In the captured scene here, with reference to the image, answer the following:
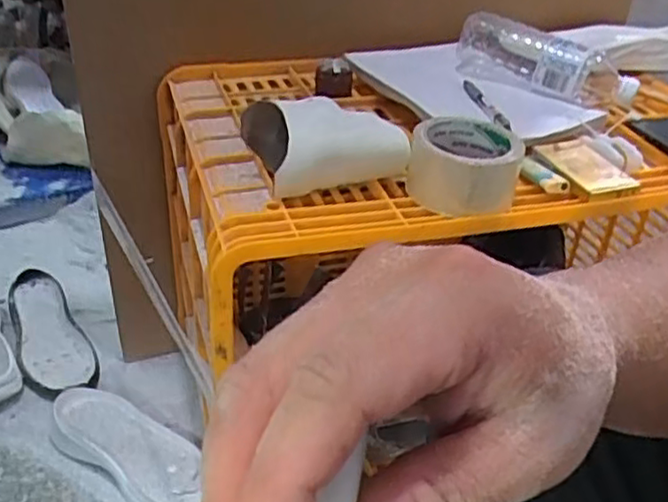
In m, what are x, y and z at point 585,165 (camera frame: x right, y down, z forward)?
(0.243, -0.083, 0.670)

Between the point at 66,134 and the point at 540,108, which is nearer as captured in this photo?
the point at 540,108

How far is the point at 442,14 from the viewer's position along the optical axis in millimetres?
1008

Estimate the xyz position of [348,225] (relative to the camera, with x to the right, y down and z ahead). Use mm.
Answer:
(12, -21, 587)

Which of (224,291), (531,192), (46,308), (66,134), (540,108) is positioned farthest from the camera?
(66,134)

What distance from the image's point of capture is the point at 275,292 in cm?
111.5

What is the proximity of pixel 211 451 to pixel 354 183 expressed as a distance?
1.619 ft

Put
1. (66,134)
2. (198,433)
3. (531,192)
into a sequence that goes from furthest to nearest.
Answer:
1. (66,134)
2. (198,433)
3. (531,192)

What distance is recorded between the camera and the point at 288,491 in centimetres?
14.1

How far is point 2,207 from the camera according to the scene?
1.34 metres

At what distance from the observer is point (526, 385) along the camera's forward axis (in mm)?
167

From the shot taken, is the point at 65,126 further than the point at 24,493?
Yes

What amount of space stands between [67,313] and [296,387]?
1079mm

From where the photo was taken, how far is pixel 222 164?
67.3 centimetres

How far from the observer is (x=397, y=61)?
2.789 feet

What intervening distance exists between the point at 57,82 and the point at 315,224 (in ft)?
4.47

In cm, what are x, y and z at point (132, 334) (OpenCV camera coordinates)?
(-31.2, 13.0, 107.2)

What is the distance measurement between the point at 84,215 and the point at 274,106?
0.93m

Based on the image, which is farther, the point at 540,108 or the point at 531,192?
the point at 540,108

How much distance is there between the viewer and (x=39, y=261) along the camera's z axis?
1236 millimetres

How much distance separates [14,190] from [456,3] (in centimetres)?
92.0

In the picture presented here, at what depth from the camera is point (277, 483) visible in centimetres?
14.1

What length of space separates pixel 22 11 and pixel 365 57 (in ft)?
4.22
